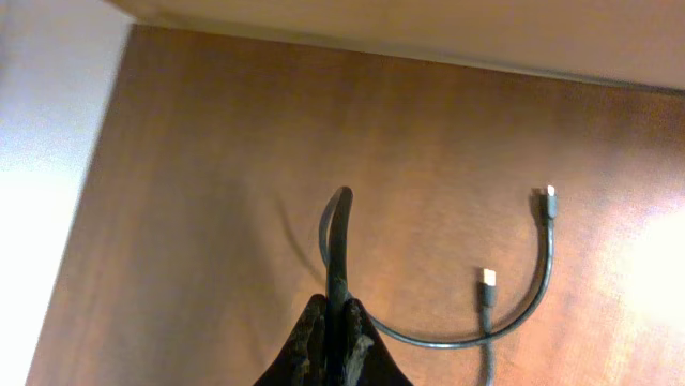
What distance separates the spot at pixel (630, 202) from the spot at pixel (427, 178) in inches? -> Roughly 6.4 inches.
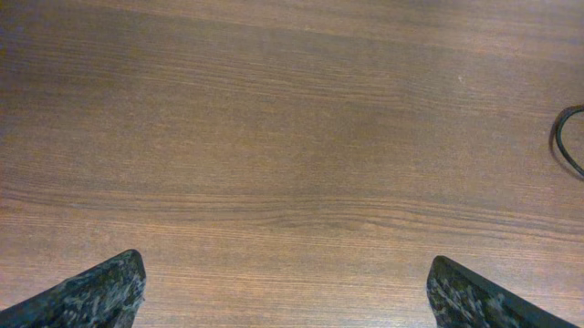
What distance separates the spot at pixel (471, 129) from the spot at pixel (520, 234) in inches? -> Roughly 6.0 inches.
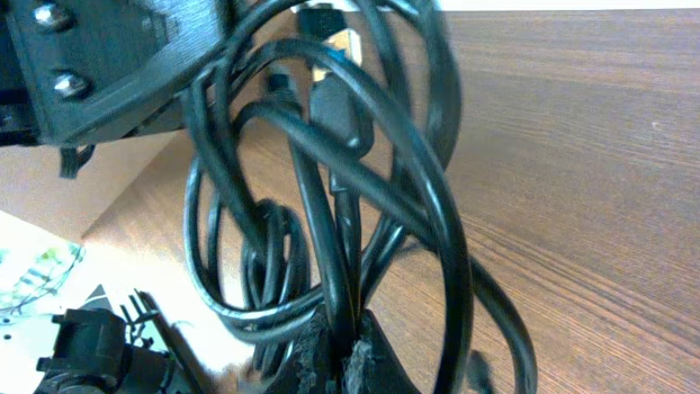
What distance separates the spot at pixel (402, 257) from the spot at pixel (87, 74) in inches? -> Roughly 14.8 inches.
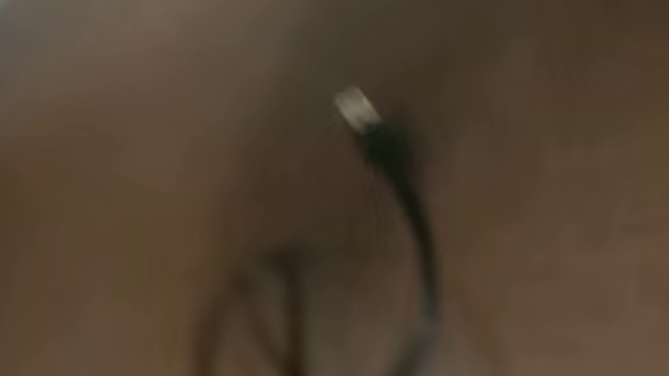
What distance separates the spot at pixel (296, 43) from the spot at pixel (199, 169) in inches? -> Roughly 4.4 inches.
